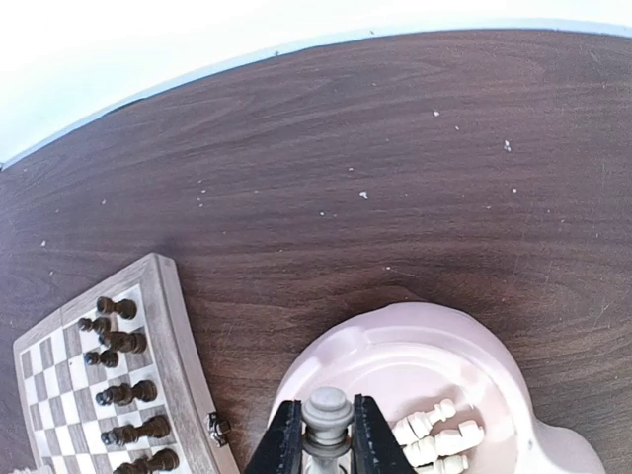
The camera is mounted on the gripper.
Tell me the distance from the viewpoint to the point at <355, 366>. Answer in m. Number only.
0.171

What is the direct line distance between the point at <490, 320> and the point at <539, 233>? Answer in m. Number only.
0.067

Depth reading at the point at <490, 320>? Answer in m. Number only.
0.185

Give me the depth of the point at <392, 303>. Answer in m. Number only.
0.206

Can you tell how far the point at <445, 374> is from the camera? Answer in m. Number only.
0.177

Distance of the point at <64, 396> from the lens? Answer in m. Number only.
0.231

Distance from the point at <369, 285> to the point at <392, 303>? Answer in m. Number only.
0.019

